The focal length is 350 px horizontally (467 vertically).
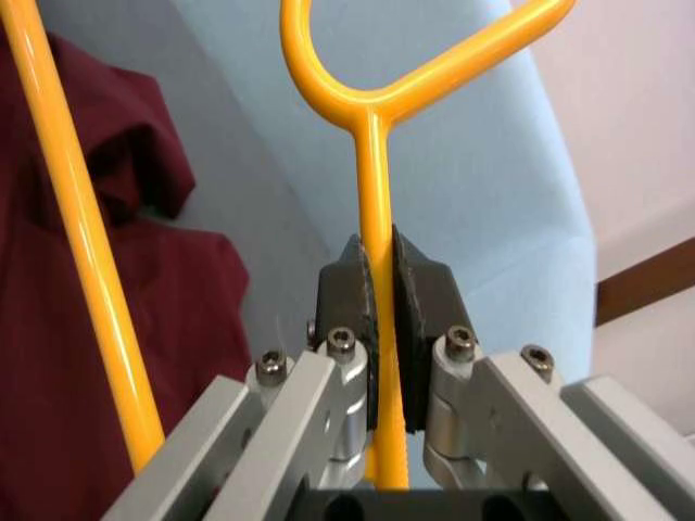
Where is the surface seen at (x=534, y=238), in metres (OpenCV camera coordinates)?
(0.278, -0.026, 0.512)

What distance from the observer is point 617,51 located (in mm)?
530

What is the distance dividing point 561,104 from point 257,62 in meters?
0.492

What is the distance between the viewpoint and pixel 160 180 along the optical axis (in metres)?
0.326

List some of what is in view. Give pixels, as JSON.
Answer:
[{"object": "yellow wire hanger", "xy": [376, 206]}]

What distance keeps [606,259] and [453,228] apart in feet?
1.063

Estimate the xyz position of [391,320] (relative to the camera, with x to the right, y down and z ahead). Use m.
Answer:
(0.016, 0.015, 0.119)

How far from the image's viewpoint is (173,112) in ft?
1.366

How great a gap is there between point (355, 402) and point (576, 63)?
25.40 inches

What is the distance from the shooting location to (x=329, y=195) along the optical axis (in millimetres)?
578

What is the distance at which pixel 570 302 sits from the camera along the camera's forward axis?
45.3 centimetres

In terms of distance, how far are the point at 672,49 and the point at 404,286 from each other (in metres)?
0.662

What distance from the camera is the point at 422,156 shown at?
0.523 m

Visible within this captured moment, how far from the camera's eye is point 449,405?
0.281 ft

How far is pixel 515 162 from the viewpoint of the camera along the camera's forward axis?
0.494 m

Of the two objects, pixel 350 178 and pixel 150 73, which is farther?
pixel 350 178

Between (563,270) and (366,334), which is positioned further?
(563,270)
